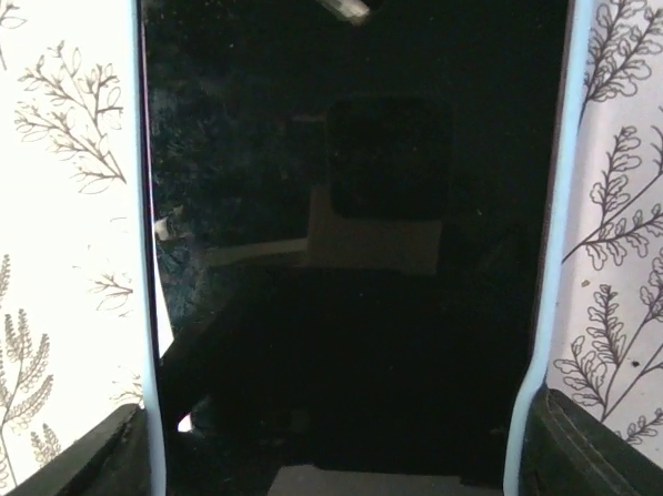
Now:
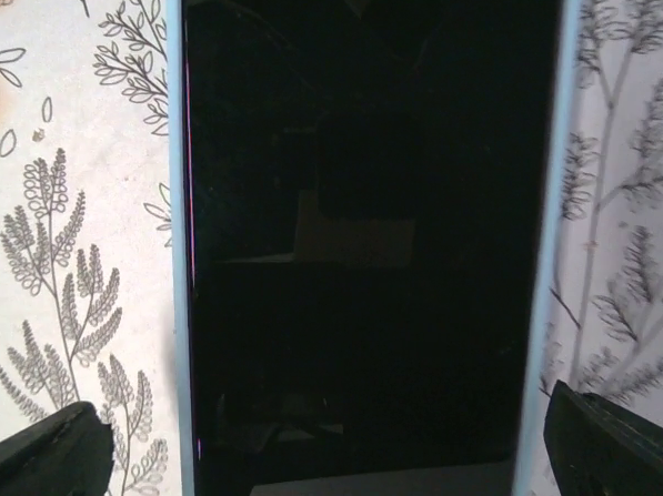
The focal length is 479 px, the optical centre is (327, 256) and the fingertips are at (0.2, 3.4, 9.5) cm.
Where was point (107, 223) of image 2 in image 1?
[34, 287]
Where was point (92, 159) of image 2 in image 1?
[16, 220]
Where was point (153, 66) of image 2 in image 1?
[76, 122]
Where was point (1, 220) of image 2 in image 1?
out of view
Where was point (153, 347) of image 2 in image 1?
[88, 415]
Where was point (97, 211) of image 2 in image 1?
[23, 274]
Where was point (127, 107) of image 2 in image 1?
[51, 164]
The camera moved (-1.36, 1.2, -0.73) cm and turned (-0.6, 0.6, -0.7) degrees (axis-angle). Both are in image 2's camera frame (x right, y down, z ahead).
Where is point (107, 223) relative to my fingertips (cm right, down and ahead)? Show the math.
In image 1: (34, 287)
Lens distortion: small
Corrected for the turn = (34, 287) rotated by (0.6, -0.6, 0.7) degrees = (27, 279)
Shift in x = 27 - 107 = -80 px
Pixels from centre = 27 - 327 = -300 px
Depth = (focal length * move right - pixels from centre * move ahead) / shift = (479 * (-1.36) - (-300) * (-0.73)) / (-80) = (-651.44 - 219) / (-80) = -870.44 / (-80) = 10.9 cm
Right of the camera = (x - centre x) * depth / focal length = (107 - 327) * 10.9 / 479 = -5.0 cm
Down from the camera = (y - centre y) * depth / focal length = (223 - 256) * 10.9 / 479 = -0.8 cm
Offset = (right, down, depth) - fingertips = (-5.0, -0.8, 10.9) - (0.2, 3.4, 9.5) = (-5.2, -4.2, 1.4) cm
Would the fingertips close on that exact spot? no
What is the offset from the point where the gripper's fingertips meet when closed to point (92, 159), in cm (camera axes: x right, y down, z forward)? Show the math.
In image 1: (16, 220)
Lens distortion: small
Corrected for the turn = (16, 220) rotated by (0.6, -0.6, 0.7) degrees = (9, 211)
Shift in x = 9 - 92 = -83 px
Pixels from centre = 9 - 327 = -318 px
Depth = (focal length * move right - pixels from centre * move ahead) / shift = (479 * (-1.36) - (-318) * (-0.73)) / (-83) = (-651.44 - 232.14) / (-83) = -883.58 / (-83) = 10.6 cm
Right of the camera = (x - centre x) * depth / focal length = (92 - 327) * 10.6 / 479 = -5.2 cm
Down from the camera = (y - centre y) * depth / focal length = (159 - 256) * 10.6 / 479 = -2.1 cm
Offset = (right, down, depth) - fingertips = (-5.2, -2.1, 10.6) - (0.2, 3.4, 9.5) = (-5.4, -5.5, 1.1) cm
Would the fingertips close on that exact spot? no
